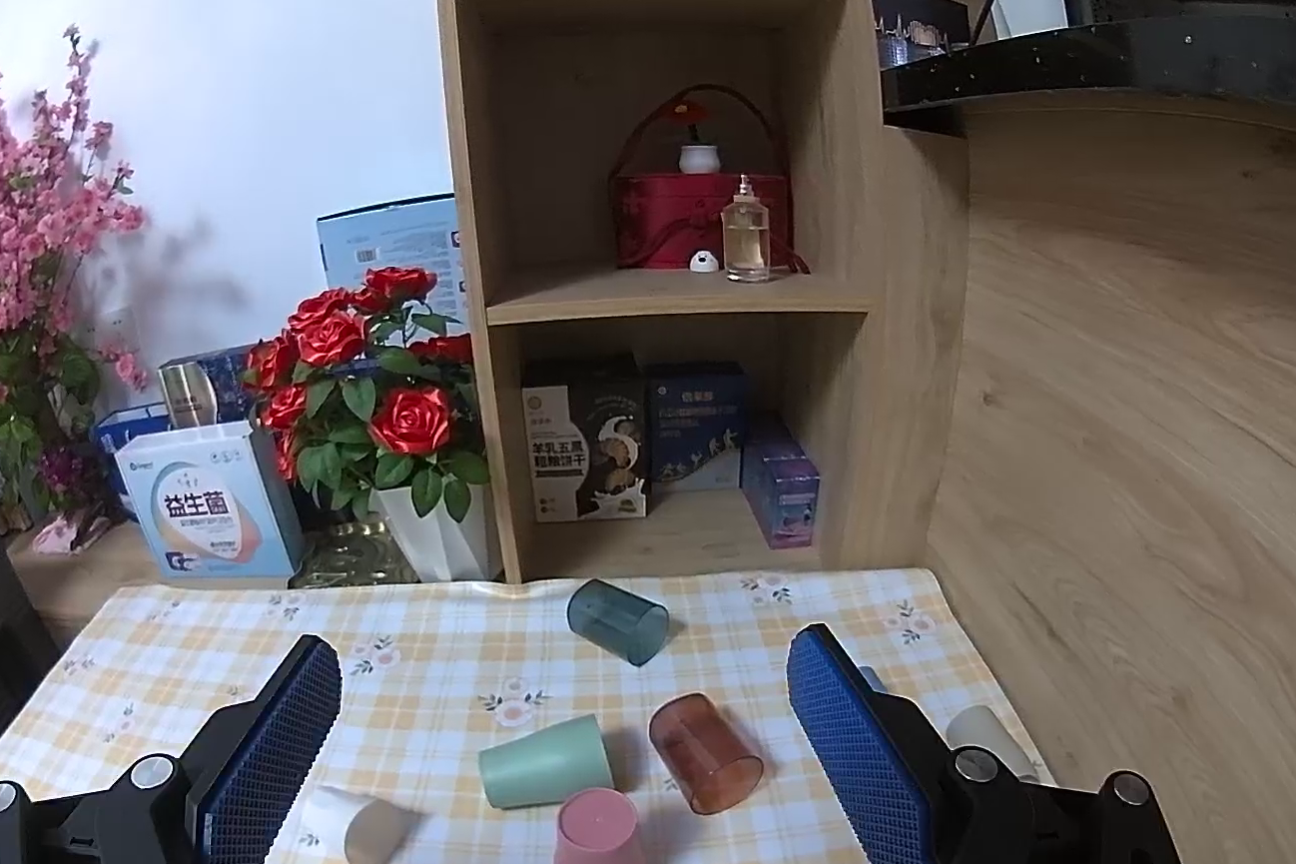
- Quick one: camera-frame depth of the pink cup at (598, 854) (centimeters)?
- 34.0 centimeters
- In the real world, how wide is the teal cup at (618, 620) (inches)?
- 2.7 inches
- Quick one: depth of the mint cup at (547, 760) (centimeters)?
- 46.4 centimeters
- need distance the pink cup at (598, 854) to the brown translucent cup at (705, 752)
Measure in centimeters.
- 14.4 centimeters
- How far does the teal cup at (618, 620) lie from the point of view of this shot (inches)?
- 24.4 inches
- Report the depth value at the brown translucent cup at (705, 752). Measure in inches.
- 17.7 inches
